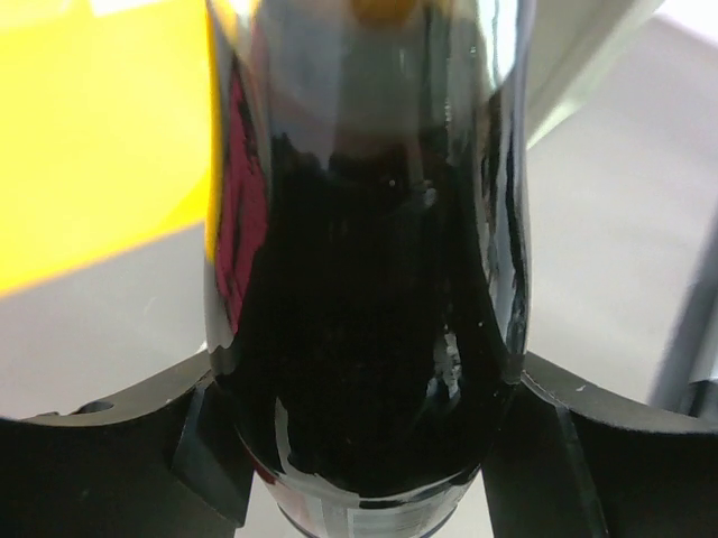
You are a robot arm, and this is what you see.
Report the depth value at the spot at (176, 324). Give it in centimeters. Reply in plain English.
31.1 cm, roughly.
What distance is the spot at (430, 436) from the camera at? Give it in centimeters. Reply in plain English.
Its depth is about 7.1 cm.
Distance of the spot at (588, 235) from camera < 60 cm? (Y/N)
Y.
From this vantage point, how far off is the spot at (204, 141)? Give it in centimeters. Reply in plain English.
It's about 34.8 cm away.
What's the z-distance of the spot at (412, 313) from the camera? Give it in centimeters. Reply in plain English.
About 6.4 cm.
Which would the camera see as farther away: the spot at (98, 52) or the spot at (164, 522)? Reply in plain English.
I think the spot at (98, 52).
